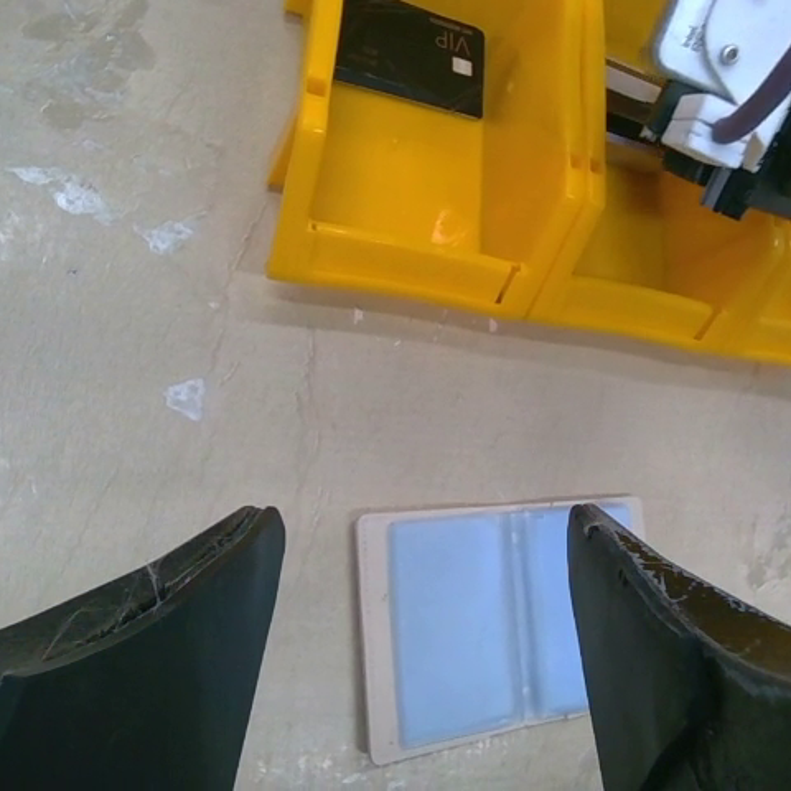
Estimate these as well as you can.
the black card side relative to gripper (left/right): left
